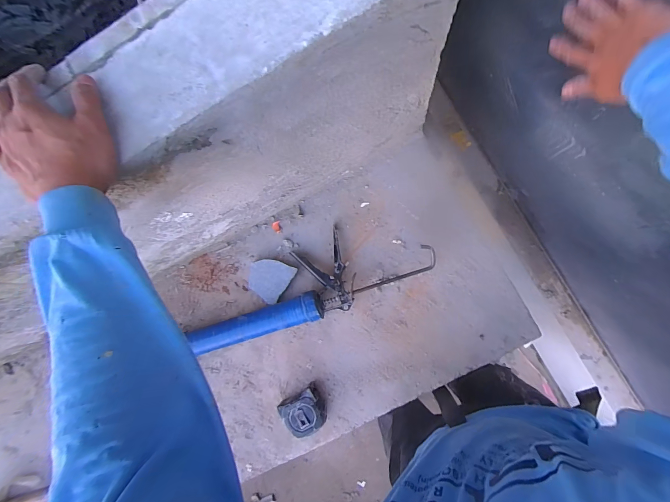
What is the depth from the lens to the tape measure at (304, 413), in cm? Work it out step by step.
Edge pixels: (285, 425), (324, 400)
Real span across the view: about 9.3 cm
Span in the image = sqrt((324 - 285)^2 + (425 - 400)^2) = 46 px
Focal length: about 330 px
Depth = focal length * real span / span in the image = 330 * 9.3 / 46 = 66.7 cm
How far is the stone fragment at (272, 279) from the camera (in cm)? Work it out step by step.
Edge pixels: (290, 265), (265, 303)
Real span across the view: about 9.4 cm
Span in the image = sqrt((290 - 265)^2 + (303 - 265)^2) = 45 px
Depth = focal length * real span / span in the image = 330 * 9.4 / 45 = 68.9 cm
